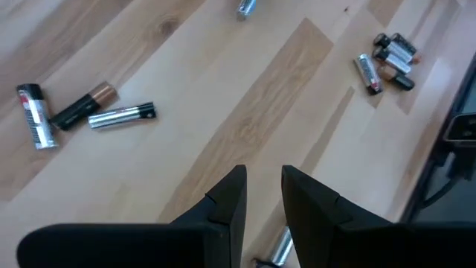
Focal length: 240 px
Query: Which direction and how far sideways to align the fingertips with the silver-and-red battery seen at (x=28, y=90)?
Result: left by 169 mm
Query: My hand camera: how far up or down to the silver-and-red battery seen at (x=28, y=90) from my aim?
Result: up by 27 mm
Query: How far does the hand need to go straight ahead to be even with the silver-and-red battery seen at (x=28, y=90)?
Result: 83 mm
